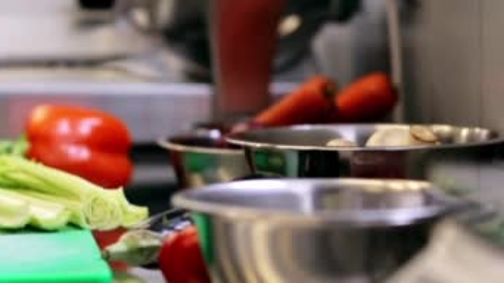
I need the width of the carrot at (301,105). Answer in m. 0.04 m.
which is deeper the carrot at (301,105) or the large metal bowl at (366,159) The carrot.
So how far away from us is the chopped celery at (46,183) in this picture in m? 2.17 m.
If you measured the bowl rim at (326,214) with a tape, what would you get along its longest side in m? 0.19 m.
How far off is the bowl rim at (326,214) from whoever took this picture in m? 1.52 m.
